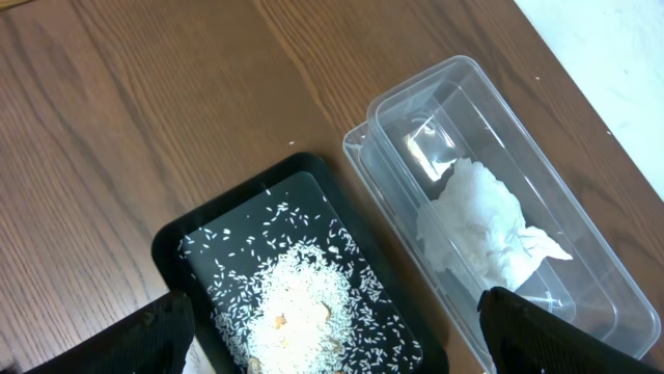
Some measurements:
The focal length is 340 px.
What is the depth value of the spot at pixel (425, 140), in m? Roughly 0.42 meters.
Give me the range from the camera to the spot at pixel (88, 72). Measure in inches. 15 inches from the camera.
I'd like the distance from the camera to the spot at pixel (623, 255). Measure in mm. Roughly 434 millimeters from the viewpoint.
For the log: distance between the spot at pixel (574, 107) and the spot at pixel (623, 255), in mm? Estimated: 209 millimeters.
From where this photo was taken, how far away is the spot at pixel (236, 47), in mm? The camera is 409 millimeters from the spot at pixel (236, 47).
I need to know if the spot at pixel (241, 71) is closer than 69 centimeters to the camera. Yep
